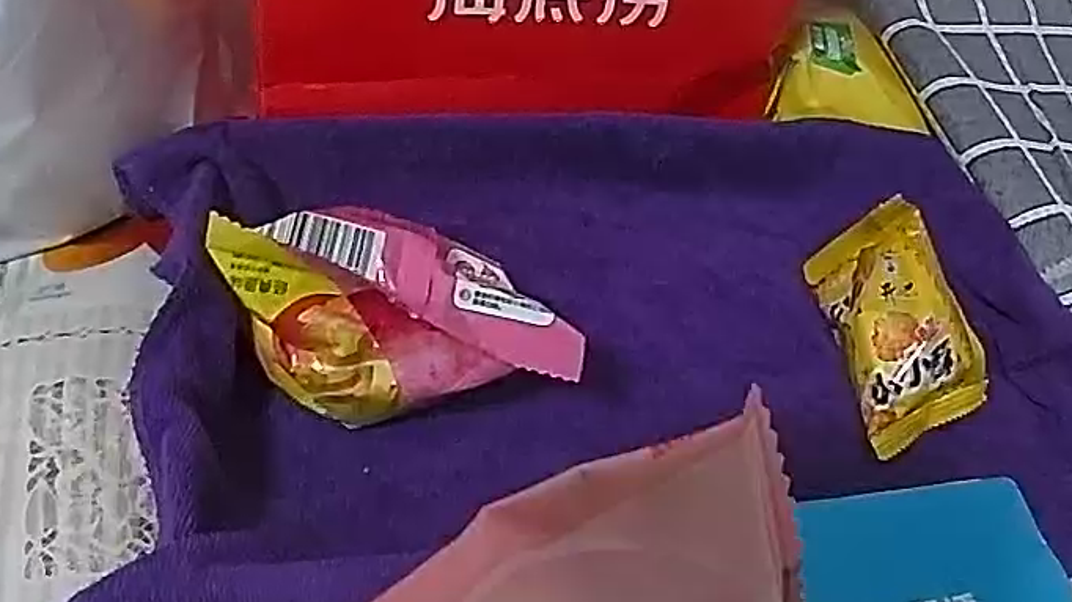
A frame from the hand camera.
Input: Which side border of the image, left or right, has less space between it and the pink-yellow packet at pixel 374,319?
Output: Left
Input: Tap the yellow packet at pixel 901,327 on its side nearest the pink-yellow packet at pixel 374,319. Does it scoot right or left as the camera sees it?
Output: Right
